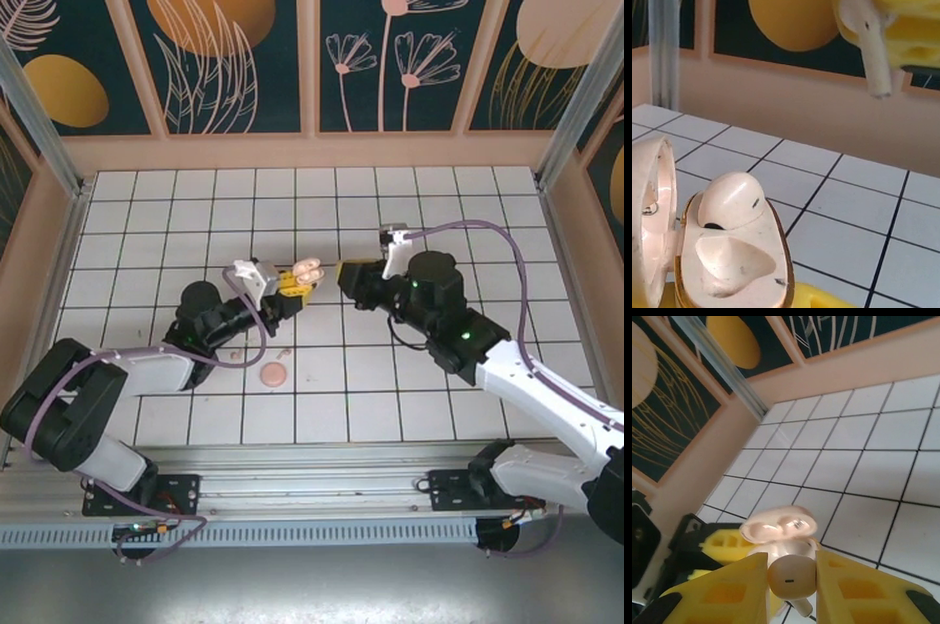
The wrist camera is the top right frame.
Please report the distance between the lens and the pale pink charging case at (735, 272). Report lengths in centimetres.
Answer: About 7.8 cm from the camera.
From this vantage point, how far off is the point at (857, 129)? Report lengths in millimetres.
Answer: Its depth is about 729 mm.
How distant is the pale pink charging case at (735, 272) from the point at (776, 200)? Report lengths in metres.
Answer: ~0.452 m
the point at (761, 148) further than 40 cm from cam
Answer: Yes.
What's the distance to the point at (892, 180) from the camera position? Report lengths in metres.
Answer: It's roughly 0.620 m from the lens.
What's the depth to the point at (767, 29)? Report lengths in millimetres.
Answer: About 728 mm from the camera.
